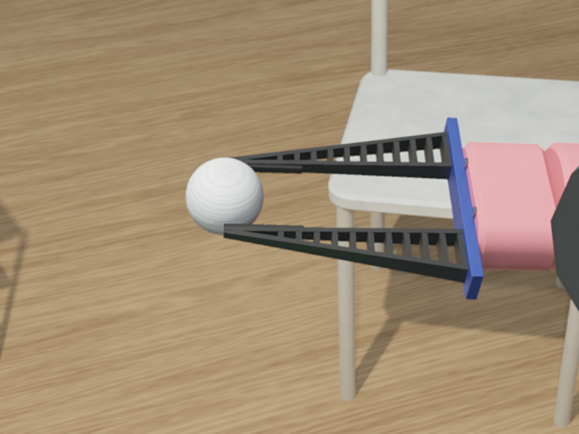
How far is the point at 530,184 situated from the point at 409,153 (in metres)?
0.071

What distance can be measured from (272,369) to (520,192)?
1.532 meters

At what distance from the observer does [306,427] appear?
1919 mm

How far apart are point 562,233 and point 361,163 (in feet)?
0.706

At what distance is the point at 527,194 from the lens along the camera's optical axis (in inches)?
21.41

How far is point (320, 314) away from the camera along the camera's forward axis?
2160 mm

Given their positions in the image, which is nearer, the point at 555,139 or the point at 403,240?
the point at 403,240

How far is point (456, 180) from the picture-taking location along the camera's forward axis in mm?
561

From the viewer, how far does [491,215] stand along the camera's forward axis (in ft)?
1.750

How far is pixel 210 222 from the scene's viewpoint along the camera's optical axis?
54.2cm

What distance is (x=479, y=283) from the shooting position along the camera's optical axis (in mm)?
522

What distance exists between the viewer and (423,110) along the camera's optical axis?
1.888m

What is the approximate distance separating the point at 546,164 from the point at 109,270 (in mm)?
1820

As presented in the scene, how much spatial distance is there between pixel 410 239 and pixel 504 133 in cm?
131.5

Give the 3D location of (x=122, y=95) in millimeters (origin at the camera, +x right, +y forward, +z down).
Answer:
(-448, 2904, -325)

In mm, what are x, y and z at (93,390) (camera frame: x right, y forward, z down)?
(-366, 2016, 323)

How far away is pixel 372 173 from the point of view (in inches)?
22.67

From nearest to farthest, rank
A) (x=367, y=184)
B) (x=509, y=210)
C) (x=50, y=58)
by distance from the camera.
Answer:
(x=509, y=210) < (x=367, y=184) < (x=50, y=58)

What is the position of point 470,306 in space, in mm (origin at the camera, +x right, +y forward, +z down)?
(362, 2160, 178)

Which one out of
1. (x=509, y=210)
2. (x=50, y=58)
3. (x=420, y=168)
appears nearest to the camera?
(x=509, y=210)

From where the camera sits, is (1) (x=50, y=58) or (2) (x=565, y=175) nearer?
(2) (x=565, y=175)

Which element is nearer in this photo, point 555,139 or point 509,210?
point 509,210

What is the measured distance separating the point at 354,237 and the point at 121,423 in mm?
1491
